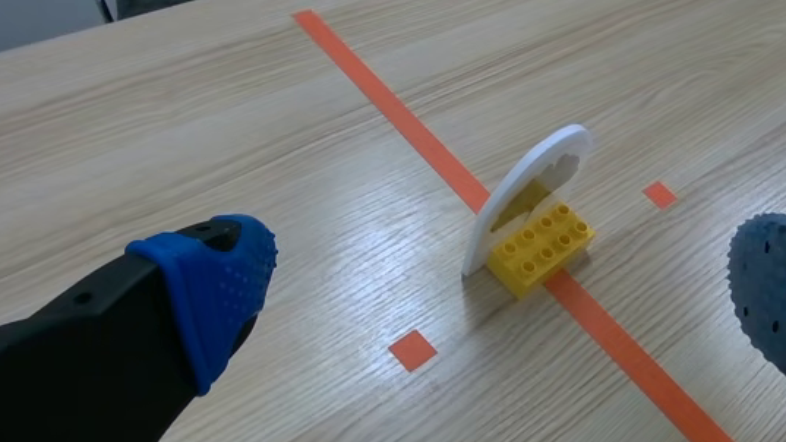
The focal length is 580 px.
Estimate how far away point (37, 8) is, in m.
0.82
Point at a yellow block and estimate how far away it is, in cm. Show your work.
Position in the image: (545, 245)
Opposite edges: (500, 280), (577, 217)
Span in pixels = sqrt((577 - 500)**2 + (280 - 217)**2) = 99 px
Physical span ~ 6.4 cm
Distance from the camera = focal length * physical span / span in pixels = 580 * 6.4 / 99 = 37.5 cm
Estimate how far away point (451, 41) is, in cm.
49.4
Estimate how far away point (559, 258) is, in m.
0.35
